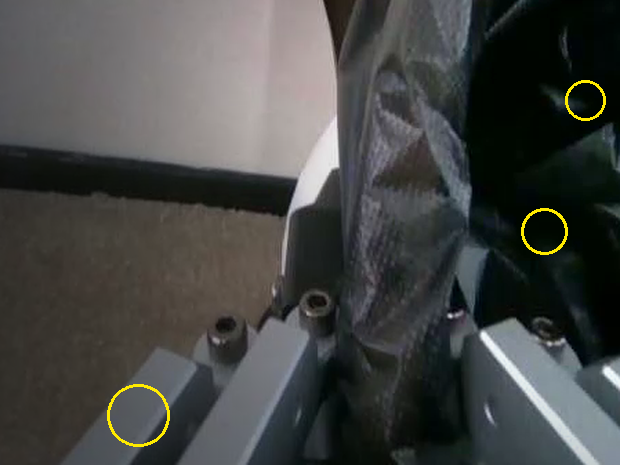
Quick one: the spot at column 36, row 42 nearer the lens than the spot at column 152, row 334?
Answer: Yes
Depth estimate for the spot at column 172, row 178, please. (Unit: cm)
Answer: Approximately 56.7 centimetres
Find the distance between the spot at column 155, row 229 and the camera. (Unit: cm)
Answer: Approximately 56.9 centimetres
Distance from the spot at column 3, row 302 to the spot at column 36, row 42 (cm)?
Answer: Approximately 21.2 centimetres
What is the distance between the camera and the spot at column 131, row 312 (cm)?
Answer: Approximately 51.6 centimetres
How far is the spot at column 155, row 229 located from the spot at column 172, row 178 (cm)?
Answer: Approximately 5.4 centimetres
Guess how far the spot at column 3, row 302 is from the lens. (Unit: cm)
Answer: Approximately 48.4 centimetres
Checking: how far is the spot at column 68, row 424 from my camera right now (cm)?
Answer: Approximately 45.0 centimetres
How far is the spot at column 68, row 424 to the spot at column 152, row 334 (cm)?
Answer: Approximately 10.2 centimetres
